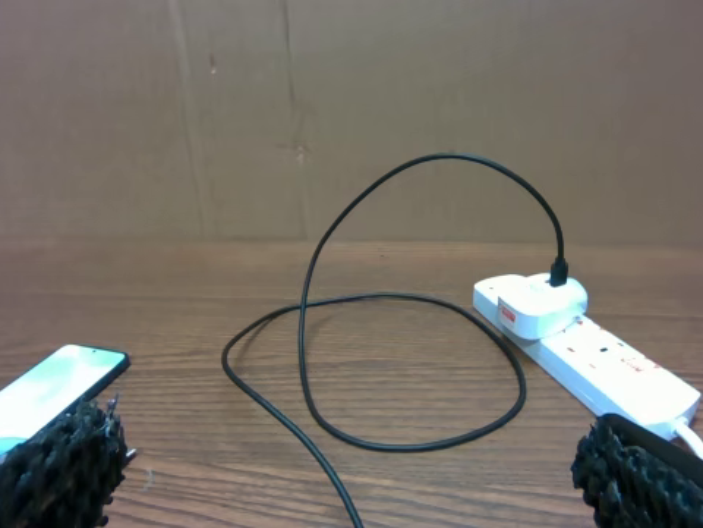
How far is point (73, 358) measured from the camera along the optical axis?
421 millimetres

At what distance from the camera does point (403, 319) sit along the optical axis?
18.31 inches

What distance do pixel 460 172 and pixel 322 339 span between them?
0.935 feet

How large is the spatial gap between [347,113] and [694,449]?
47.1 cm

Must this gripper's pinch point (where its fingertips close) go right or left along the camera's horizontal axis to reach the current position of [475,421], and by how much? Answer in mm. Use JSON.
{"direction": "right", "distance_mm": 87}

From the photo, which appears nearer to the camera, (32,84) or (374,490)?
(374,490)

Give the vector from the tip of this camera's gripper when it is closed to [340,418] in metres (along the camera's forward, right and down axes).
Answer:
(0.255, -0.010, 0.079)

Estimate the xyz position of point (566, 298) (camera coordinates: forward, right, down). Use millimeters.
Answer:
(378, 173, 28)

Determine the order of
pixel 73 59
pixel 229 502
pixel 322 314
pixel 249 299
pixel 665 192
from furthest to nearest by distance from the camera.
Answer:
pixel 73 59 > pixel 665 192 > pixel 249 299 > pixel 322 314 > pixel 229 502

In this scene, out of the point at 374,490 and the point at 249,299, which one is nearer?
the point at 374,490

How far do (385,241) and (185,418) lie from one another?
35.8 cm

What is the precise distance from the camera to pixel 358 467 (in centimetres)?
31.1

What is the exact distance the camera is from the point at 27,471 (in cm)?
6.9

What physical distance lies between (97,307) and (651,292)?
0.59 m

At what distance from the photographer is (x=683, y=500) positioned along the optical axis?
0.225 ft

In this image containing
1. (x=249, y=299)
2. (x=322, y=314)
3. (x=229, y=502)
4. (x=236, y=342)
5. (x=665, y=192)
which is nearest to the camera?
(x=229, y=502)

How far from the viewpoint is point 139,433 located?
0.35 metres

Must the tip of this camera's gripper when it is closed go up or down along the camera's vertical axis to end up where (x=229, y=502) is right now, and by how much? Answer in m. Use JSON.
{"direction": "down", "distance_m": 0.112}

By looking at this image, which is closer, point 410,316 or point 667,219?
point 410,316

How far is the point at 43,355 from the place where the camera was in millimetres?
445

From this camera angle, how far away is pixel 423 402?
360mm

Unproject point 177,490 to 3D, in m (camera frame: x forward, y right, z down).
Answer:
(0.303, -0.110, 0.144)

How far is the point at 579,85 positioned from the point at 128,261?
1.943 ft

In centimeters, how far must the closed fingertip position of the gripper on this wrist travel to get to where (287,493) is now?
23.2

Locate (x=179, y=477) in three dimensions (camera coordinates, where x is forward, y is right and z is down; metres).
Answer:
(0.312, -0.112, 0.139)

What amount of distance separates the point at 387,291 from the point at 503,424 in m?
0.21

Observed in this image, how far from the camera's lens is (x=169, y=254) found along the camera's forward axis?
2.096 ft
